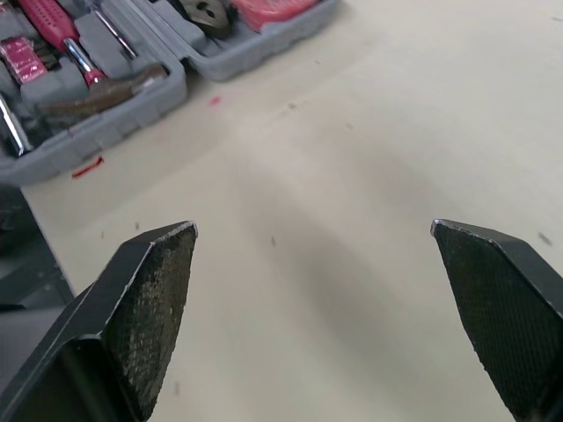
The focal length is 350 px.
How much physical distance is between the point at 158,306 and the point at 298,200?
12.4 centimetres

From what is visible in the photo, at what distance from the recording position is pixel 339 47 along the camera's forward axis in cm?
23.3

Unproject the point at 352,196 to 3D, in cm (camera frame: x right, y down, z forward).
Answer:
(3.8, -0.8, 18.5)

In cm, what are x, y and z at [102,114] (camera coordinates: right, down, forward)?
(-10.4, -5.7, 19.7)

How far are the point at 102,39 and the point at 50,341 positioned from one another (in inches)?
9.43

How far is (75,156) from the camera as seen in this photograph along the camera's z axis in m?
0.200

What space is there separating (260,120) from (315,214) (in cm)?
7.2

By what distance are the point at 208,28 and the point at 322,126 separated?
0.342 feet

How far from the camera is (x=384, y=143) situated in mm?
199

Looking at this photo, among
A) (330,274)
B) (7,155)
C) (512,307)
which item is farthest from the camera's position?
(7,155)

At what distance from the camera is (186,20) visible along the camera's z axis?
232 millimetres

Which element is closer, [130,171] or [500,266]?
[500,266]

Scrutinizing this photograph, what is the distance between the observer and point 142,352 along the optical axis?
0.064 meters

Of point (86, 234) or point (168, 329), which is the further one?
point (86, 234)

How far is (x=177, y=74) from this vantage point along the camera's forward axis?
210mm

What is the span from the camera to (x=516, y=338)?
0.215 ft

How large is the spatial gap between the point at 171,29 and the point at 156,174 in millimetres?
105

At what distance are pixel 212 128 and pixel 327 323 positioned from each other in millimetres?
133

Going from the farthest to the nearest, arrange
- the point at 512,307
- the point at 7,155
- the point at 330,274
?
1. the point at 7,155
2. the point at 330,274
3. the point at 512,307

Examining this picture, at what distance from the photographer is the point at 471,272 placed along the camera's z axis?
8.1 cm

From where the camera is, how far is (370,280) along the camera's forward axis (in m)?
0.160

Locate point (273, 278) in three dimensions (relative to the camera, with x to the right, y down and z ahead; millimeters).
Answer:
(-4, 33, 168)
